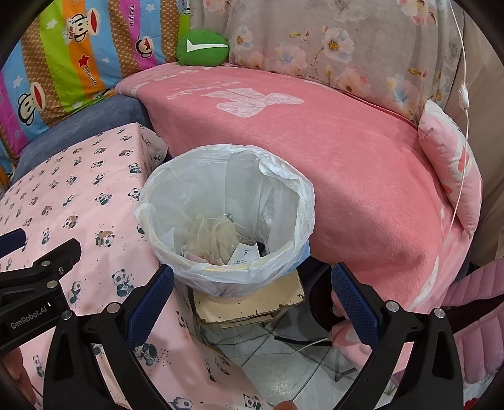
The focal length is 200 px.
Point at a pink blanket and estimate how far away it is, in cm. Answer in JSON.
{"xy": [346, 157], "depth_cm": 33.6}
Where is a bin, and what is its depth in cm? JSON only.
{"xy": [226, 220], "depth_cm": 43.1}
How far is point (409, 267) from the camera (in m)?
0.233
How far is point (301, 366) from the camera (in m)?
0.684
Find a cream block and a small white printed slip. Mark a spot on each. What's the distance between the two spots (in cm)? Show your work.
Cream block: at (248, 302), depth ~ 42.0 cm
Small white printed slip: at (245, 253), depth ~ 39.6 cm
Offset across the image ~ 12.5 cm
Depth offset = 42.0 - 39.6 = 2.4 cm
Straight-line distance = sqrt(offset across the image**2 + depth offset**2) = sqrt(12.5**2 + 2.4**2) = 12.7 cm
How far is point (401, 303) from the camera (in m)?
0.224
